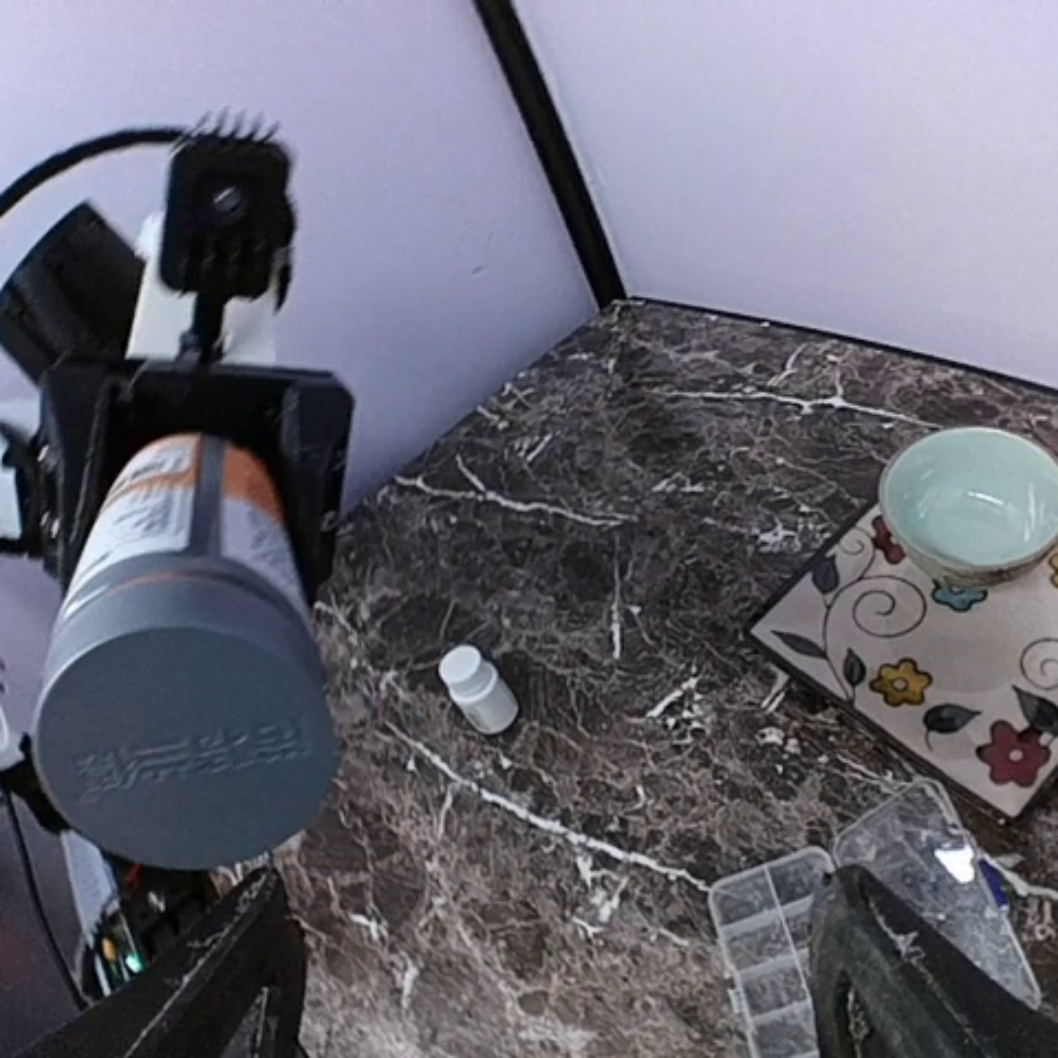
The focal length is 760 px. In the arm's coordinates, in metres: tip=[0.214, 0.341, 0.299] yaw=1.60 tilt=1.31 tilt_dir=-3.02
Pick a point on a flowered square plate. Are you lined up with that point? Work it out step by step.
Flowered square plate: pixel (984, 682)
Going straight down, the gripper lands: below the picture
Gap right in the picture ~ 0.159 m
Gap up in the picture ~ 0.189 m
Picture right, in the arm's axes = (cos(yaw), sin(yaw)) = (cos(1.60), sin(1.60)) = (-0.029, 1.000)
Picture up, in the arm's axes = (-sin(yaw), cos(yaw)) = (-1.000, -0.029)
Move = gap right * picture right + gap up * picture up = 0.159 * (-0.029, 1.000) + 0.189 * (-1.000, -0.029) = (-0.194, 0.154) m
New position = tip + move = (0.214, 0.341) + (-0.194, 0.154) = (0.020, 0.495) m
Length of the move = sqrt((-0.194)**2 + 0.154**2) = 0.248 m
Lined up (within 0.02 m)? 0.248 >= 0.02, so no
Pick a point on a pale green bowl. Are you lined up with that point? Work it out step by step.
Pale green bowl: pixel (975, 497)
Going straight down, the gripper lands: below the picture
Gap right in the picture ~ 0.195 m
Gap up in the picture ~ 0.297 m
Picture right, in the arm's axes = (cos(yaw), sin(yaw)) = (cos(1.60), sin(1.60)) = (-0.029, 1.000)
Picture up, in the arm's axes = (-sin(yaw), cos(yaw)) = (-1.000, -0.029)
Move = gap right * picture right + gap up * picture up = 0.195 * (-0.029, 1.000) + 0.297 * (-1.000, -0.029) = (-0.303, 0.186) m
New position = tip + move = (0.214, 0.341) + (-0.303, 0.186) = (-0.089, 0.527) m
Length of the move = sqrt((-0.303)**2 + 0.186**2) = 0.356 m
Lined up (within 0.02 m)? 0.356 >= 0.02, so no
